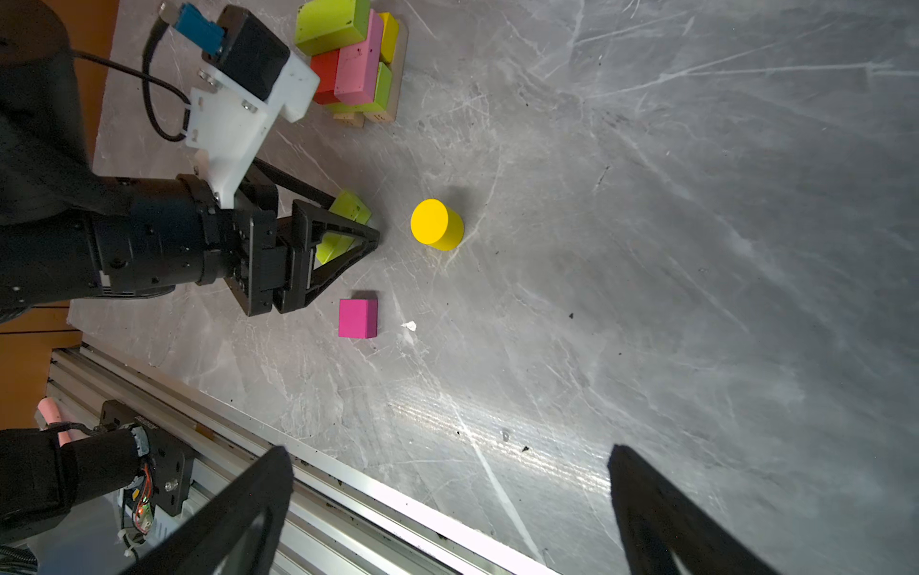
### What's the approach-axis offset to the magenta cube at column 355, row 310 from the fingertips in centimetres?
16.6

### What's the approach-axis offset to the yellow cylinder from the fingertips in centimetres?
15.1

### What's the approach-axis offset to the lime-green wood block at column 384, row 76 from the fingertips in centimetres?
24.1

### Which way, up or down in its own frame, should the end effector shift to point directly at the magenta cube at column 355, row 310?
down

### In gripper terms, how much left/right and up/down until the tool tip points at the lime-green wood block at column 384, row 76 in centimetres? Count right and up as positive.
[-4.8, 10.7]

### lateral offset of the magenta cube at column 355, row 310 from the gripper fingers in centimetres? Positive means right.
-7.4

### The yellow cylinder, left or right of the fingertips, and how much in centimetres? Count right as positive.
-0.4

